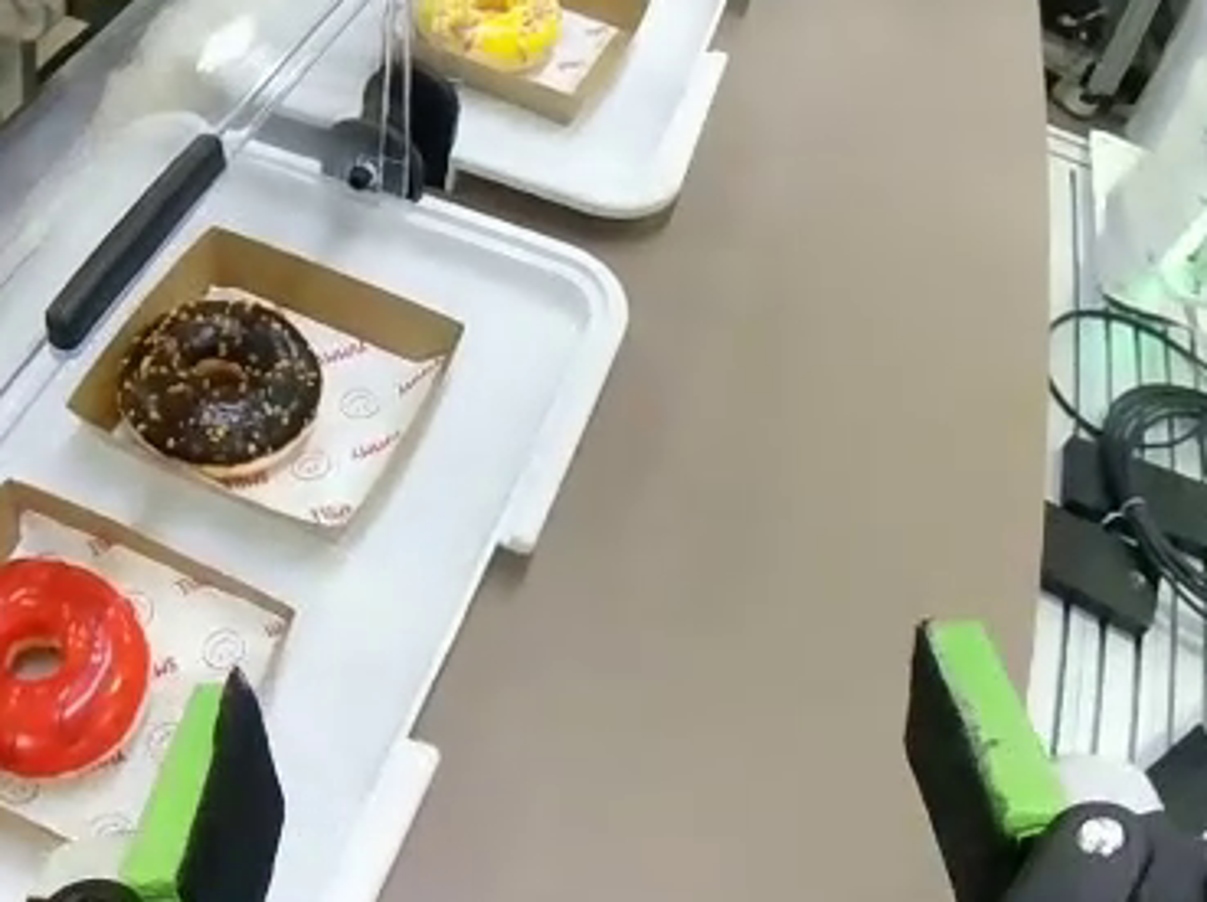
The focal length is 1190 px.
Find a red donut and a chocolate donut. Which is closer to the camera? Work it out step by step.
Red donut: at (50, 723), depth: about 40.7 cm
Chocolate donut: at (217, 393), depth: about 51.9 cm
Depths: 40.7 < 51.9
Answer: red donut
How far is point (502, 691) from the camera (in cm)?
48.2
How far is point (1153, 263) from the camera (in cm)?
90.2
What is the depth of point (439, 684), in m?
0.48
